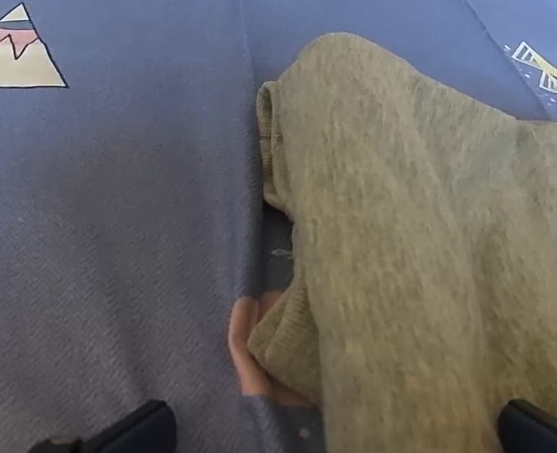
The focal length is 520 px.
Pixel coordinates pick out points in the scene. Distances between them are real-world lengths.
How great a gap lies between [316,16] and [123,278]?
26.6 cm

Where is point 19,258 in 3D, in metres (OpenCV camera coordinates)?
(-0.096, 0.009, 0.173)

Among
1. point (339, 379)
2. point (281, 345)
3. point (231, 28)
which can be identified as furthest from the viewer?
point (231, 28)

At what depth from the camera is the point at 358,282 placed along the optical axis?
0.135 metres

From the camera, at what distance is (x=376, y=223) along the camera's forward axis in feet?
0.476

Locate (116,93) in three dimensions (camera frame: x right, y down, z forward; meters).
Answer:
(-0.084, -0.068, 0.249)

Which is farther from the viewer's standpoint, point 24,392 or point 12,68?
point 12,68

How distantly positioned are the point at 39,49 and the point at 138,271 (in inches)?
6.61

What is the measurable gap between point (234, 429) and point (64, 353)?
0.199 ft

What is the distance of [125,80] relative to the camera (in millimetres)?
258

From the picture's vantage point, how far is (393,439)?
0.360 feet

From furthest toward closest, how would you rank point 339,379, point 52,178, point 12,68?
point 12,68, point 52,178, point 339,379

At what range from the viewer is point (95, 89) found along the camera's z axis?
0.248 metres

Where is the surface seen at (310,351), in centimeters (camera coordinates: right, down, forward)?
(0.9, 3.7, 15.1)

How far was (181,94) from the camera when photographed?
258mm

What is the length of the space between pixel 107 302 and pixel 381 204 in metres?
0.097

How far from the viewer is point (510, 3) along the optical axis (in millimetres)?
567

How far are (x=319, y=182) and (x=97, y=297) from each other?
3.35 inches

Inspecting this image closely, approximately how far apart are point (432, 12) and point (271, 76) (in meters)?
0.240

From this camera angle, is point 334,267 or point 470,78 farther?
point 470,78

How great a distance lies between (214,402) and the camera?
15.5 cm

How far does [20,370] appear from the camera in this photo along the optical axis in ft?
0.478
